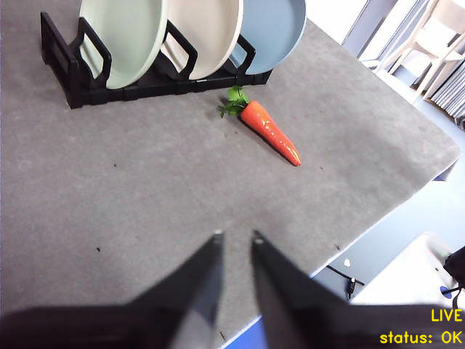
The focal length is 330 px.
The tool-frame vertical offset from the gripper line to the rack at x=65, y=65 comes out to 2.1 inches up.
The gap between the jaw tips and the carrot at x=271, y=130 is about 17.4 inches.
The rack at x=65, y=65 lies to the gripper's left.
